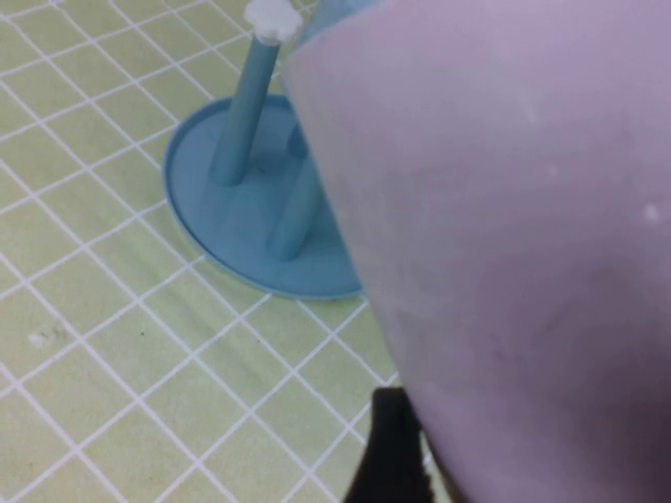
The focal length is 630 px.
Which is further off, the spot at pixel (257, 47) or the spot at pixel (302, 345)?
spot at pixel (302, 345)

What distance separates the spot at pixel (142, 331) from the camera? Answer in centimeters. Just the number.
40.3

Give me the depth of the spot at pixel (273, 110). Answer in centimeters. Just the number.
54.0

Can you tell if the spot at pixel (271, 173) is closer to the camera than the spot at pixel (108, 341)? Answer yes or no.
No

